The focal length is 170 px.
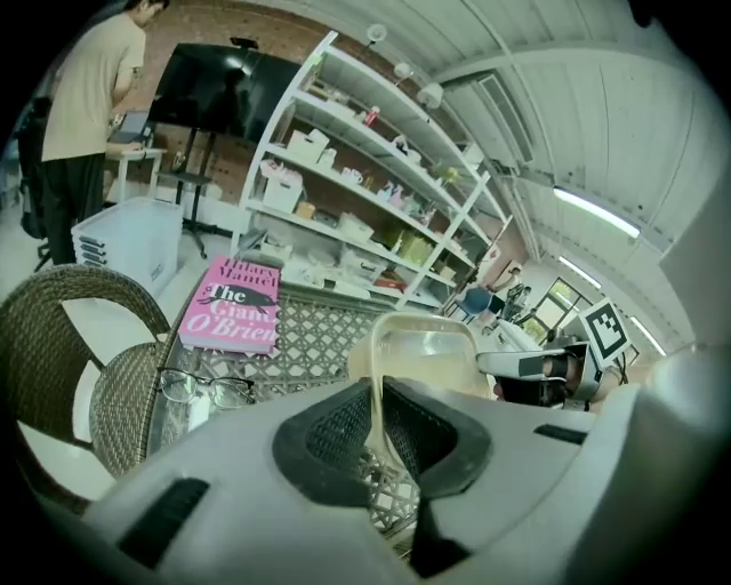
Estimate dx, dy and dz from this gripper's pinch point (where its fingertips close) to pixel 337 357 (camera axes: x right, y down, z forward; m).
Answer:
(-0.083, 0.088, 0.255)

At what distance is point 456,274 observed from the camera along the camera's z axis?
270.3 centimetres

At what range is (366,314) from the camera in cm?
54.9

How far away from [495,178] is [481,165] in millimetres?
409

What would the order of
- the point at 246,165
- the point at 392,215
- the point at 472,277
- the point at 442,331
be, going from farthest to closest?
1. the point at 472,277
2. the point at 392,215
3. the point at 246,165
4. the point at 442,331

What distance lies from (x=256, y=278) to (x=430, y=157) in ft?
7.74

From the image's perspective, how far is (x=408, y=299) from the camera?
8.267ft

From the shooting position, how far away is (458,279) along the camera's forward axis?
265.0 cm

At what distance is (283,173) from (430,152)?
1.61 meters

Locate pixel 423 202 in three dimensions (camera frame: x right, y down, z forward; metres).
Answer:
(0.692, -1.219, 2.116)

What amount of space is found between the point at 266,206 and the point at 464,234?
2.85 m

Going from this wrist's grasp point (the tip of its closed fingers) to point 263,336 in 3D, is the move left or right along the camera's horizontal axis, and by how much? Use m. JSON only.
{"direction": "left", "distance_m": 0.192}

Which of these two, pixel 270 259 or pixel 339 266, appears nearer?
pixel 270 259

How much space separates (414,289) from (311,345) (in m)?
1.98

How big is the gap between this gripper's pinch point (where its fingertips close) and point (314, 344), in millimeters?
288

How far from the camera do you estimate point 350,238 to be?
4.811 feet

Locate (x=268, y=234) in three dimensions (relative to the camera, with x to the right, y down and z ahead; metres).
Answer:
(-0.926, -0.531, 1.385)

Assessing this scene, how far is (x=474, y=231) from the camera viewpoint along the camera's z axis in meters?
2.16

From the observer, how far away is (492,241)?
2.21 metres

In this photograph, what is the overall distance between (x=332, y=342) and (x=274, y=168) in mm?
1306

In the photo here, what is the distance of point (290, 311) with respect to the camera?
1.304ft

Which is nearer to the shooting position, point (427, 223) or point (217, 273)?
point (217, 273)

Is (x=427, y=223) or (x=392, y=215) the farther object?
(x=392, y=215)

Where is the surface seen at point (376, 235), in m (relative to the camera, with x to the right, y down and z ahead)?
(0.064, -0.764, 2.226)

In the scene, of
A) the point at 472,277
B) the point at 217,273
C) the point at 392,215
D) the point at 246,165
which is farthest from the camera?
the point at 472,277

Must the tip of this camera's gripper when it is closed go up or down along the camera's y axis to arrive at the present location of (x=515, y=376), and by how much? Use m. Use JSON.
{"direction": "down", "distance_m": 0.037}

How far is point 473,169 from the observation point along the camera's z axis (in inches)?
57.18
